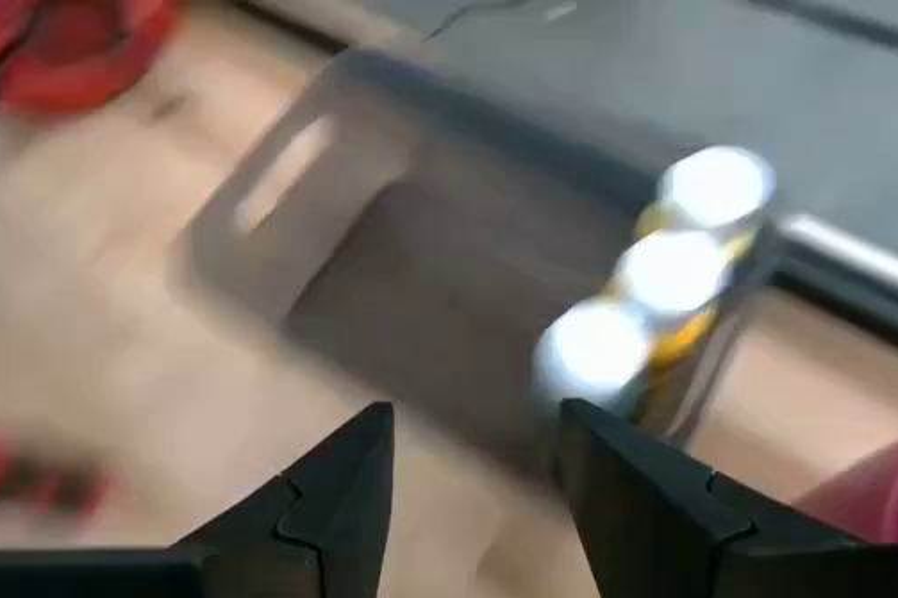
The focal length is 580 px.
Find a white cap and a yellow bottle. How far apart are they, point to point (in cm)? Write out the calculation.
White cap: pixel (672, 274), depth ≈ 16.9 cm
Yellow bottle: pixel (718, 184), depth ≈ 17.6 cm
Offset in the image plane ≈ 3.3 cm
Depth offset = 17.6 - 16.9 = 0.7 cm
Straight-line distance = sqrt(offset in the image plane^2 + depth offset^2) = sqrt(3.3^2 + 0.7^2) = 3.4 cm
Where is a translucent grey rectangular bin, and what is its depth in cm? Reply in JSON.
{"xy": [445, 229], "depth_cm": 30.7}
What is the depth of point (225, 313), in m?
0.31
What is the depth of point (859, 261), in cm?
25.2
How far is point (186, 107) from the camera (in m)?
0.38
